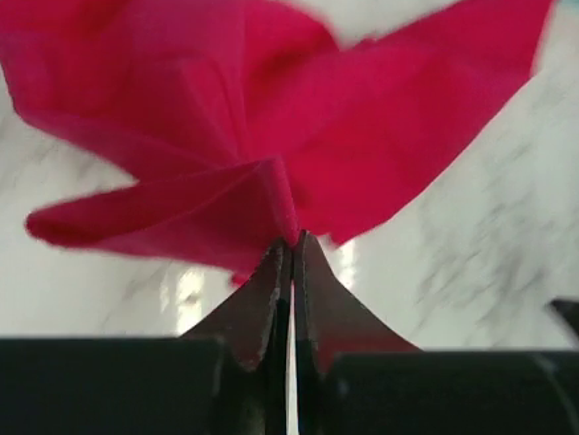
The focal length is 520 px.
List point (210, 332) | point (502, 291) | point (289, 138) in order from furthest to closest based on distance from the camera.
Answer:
1. point (502, 291)
2. point (289, 138)
3. point (210, 332)

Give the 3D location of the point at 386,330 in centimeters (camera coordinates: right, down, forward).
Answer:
(1.5, 1.7, 8.2)

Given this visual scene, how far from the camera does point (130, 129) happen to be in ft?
0.938

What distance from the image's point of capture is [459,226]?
522 millimetres

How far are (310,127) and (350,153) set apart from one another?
1.94 inches

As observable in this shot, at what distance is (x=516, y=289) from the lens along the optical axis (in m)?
0.557

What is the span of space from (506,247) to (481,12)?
10.03 inches

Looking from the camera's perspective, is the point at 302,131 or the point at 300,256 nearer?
the point at 300,256

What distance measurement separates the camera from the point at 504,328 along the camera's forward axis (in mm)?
546

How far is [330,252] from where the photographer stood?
1.484 feet

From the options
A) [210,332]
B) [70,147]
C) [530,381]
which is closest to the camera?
[530,381]

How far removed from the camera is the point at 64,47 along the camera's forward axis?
320mm

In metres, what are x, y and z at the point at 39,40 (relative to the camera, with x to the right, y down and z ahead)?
(-0.155, -0.109, 0.315)

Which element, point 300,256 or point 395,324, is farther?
point 395,324

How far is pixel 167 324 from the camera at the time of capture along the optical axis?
386 millimetres

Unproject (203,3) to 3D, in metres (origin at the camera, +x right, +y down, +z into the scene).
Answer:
(-0.058, -0.144, 0.340)

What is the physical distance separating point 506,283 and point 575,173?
181 mm

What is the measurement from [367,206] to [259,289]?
0.363 metres

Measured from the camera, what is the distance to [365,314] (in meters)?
0.091

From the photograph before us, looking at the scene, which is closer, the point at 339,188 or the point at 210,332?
the point at 210,332

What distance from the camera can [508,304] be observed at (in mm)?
551

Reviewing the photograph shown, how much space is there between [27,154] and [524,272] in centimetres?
49.4

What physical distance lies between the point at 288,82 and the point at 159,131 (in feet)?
0.501
